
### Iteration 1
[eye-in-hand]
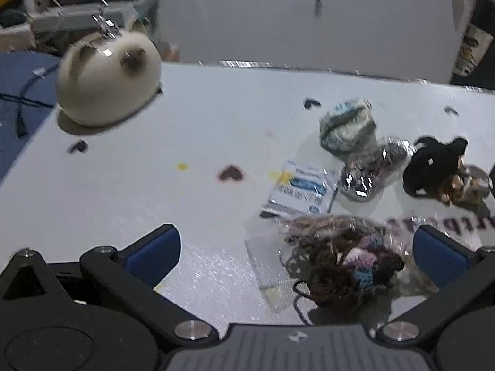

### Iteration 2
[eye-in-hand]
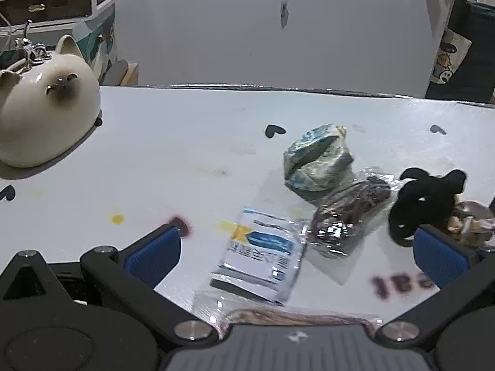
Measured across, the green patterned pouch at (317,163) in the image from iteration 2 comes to 0.074m.
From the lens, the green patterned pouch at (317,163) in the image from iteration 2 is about 0.373m away.
